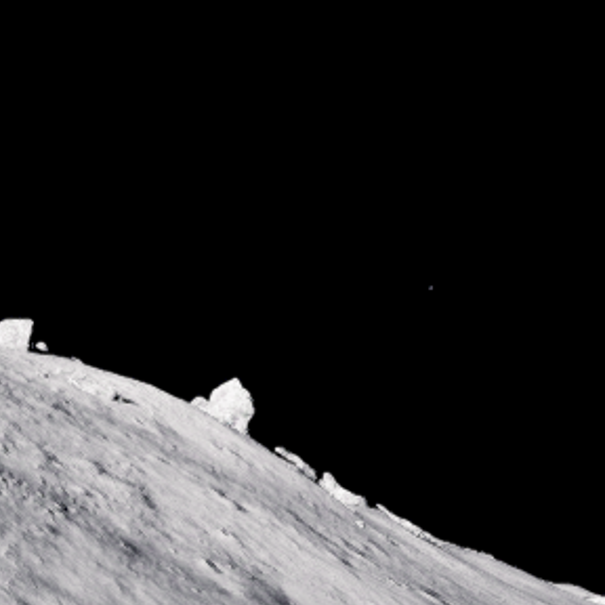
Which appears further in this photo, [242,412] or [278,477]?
[242,412]

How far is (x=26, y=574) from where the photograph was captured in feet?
37.1

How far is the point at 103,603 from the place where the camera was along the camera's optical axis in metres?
11.5

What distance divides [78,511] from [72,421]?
12425 mm

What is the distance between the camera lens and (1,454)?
18.1 m

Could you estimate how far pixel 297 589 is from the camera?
58.8ft

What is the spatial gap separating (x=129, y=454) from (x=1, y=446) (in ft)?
25.5

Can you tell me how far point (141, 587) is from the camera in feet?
43.0

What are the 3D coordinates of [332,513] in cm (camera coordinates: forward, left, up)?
(3482, -159, -1151)

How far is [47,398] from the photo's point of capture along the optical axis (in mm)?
30654

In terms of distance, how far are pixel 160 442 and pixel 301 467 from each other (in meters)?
11.0

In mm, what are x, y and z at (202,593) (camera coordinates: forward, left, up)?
(14276, 2286, -6721)

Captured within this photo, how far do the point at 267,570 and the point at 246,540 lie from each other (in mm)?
2408

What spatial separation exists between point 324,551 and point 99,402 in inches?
638

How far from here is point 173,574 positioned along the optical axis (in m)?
14.7

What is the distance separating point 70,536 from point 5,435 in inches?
296

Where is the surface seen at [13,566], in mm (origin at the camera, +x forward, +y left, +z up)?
(11423, 5433, -4958)

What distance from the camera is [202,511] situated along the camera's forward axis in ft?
72.2

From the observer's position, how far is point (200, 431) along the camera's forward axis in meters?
37.7
